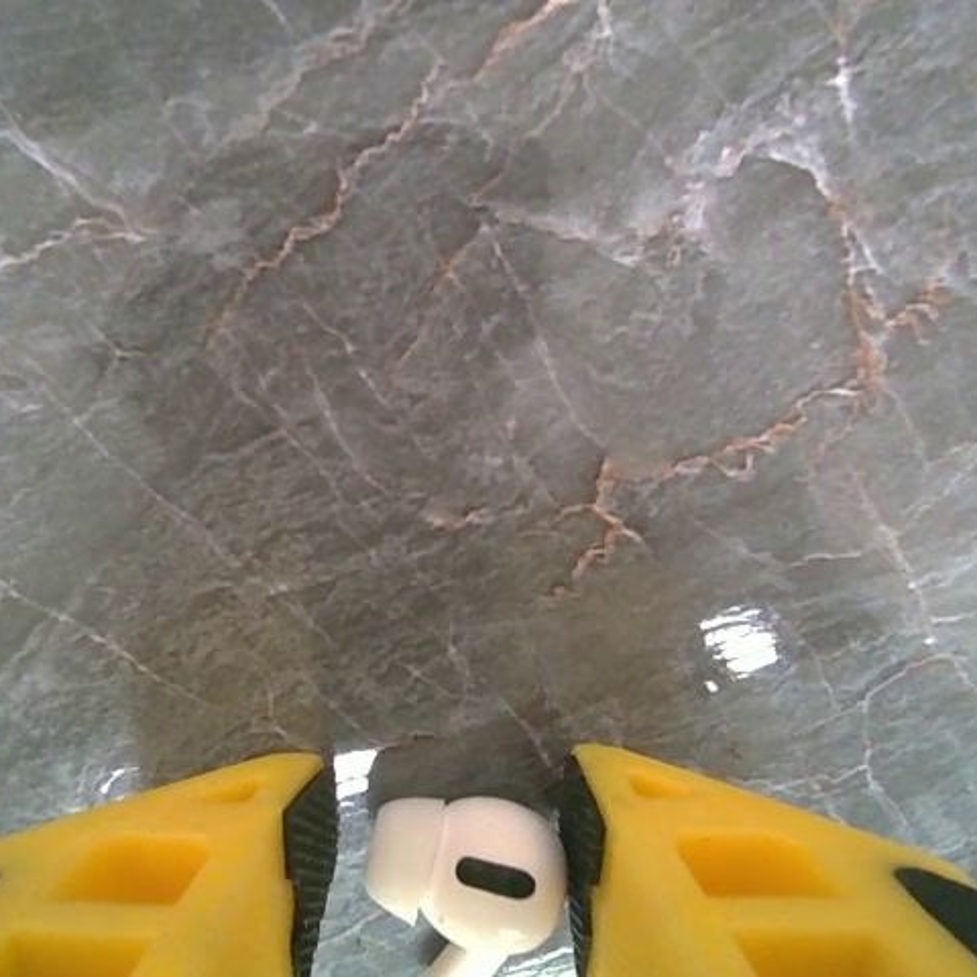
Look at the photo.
In gripper coordinates, the offset from the fingertips to the small white stemmed earbud at (477, 864) is 0cm to the right, 0cm down and 1cm back.
